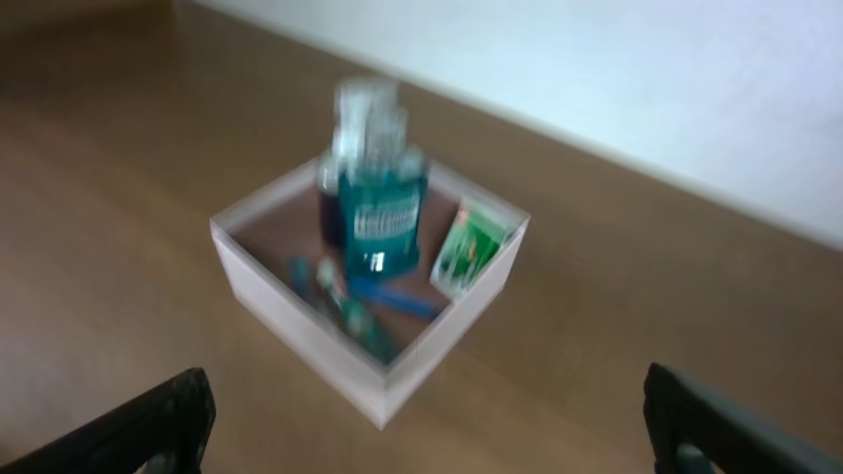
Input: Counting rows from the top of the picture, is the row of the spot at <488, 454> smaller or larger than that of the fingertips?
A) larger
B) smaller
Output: A
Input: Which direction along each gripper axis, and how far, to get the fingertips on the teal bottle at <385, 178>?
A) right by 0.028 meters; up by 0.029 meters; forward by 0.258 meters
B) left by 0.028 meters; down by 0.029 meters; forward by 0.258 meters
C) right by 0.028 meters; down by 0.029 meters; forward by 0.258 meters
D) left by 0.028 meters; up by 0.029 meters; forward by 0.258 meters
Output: B
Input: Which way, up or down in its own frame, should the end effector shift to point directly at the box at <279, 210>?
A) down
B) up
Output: A
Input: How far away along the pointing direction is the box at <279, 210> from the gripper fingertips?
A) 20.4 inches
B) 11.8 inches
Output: B
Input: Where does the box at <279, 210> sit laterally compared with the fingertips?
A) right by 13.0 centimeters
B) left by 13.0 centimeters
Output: B
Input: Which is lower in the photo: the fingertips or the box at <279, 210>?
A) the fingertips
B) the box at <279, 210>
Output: A
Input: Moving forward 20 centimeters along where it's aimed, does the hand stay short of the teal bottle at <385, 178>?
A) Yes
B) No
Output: A
